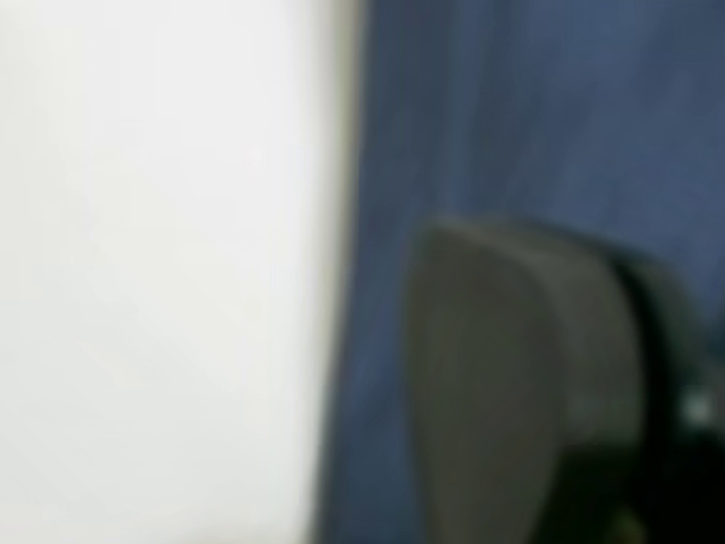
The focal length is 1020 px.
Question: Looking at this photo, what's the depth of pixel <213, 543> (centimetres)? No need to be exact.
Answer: About 23 cm

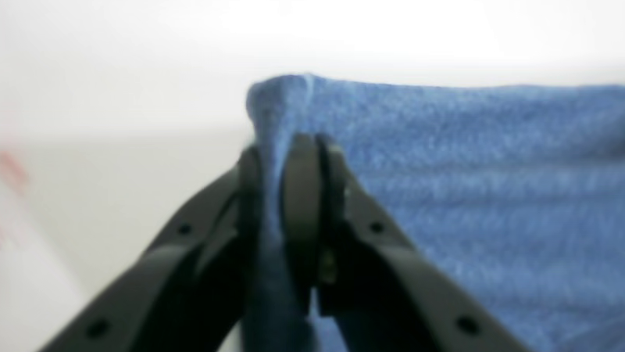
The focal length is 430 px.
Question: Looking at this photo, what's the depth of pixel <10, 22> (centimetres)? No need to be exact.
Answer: About 27 cm

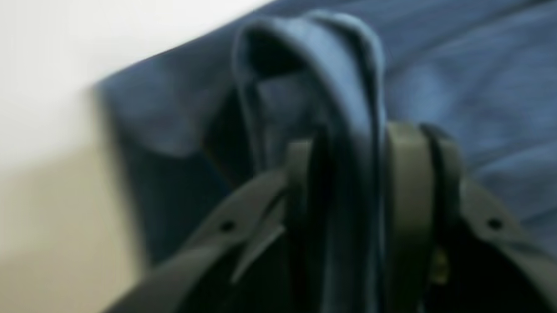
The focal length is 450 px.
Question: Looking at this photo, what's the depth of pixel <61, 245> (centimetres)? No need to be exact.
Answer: About 24 cm

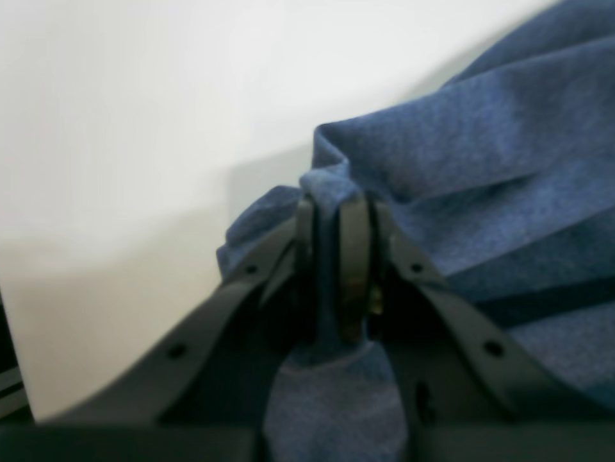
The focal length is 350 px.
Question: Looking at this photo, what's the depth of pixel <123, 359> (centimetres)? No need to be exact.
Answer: About 25 cm

